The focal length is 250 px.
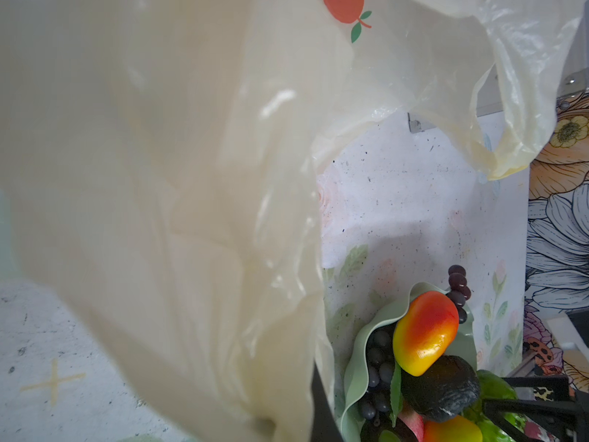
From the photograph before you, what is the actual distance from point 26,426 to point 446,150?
526 millimetres

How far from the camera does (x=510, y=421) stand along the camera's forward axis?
28.2 centimetres

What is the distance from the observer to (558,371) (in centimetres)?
59.4

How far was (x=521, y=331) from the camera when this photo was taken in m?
0.577

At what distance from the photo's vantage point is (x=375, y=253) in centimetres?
32.3

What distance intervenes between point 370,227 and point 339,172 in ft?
0.267

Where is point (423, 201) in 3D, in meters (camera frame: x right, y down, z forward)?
(0.191, -0.027, 0.364)

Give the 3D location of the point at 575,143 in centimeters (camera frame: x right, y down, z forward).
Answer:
(60.7, -15.7, 52.7)

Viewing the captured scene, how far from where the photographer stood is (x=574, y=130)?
0.527 m

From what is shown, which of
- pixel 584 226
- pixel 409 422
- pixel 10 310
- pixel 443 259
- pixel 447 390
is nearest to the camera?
pixel 10 310

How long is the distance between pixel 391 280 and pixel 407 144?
0.176 meters

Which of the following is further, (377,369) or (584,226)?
(584,226)

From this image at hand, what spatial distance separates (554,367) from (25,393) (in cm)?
93.6

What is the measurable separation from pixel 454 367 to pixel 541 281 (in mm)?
561

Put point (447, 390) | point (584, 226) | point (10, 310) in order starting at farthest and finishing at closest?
point (584, 226)
point (447, 390)
point (10, 310)

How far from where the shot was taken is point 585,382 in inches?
21.97

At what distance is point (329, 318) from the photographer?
294 millimetres

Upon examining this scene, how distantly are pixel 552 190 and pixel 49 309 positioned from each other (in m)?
0.868

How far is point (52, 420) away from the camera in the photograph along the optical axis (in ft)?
0.592

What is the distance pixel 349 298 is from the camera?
0.307 m

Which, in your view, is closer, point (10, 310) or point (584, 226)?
point (10, 310)

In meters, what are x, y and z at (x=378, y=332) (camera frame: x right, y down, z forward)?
(0.094, 0.117, 0.282)
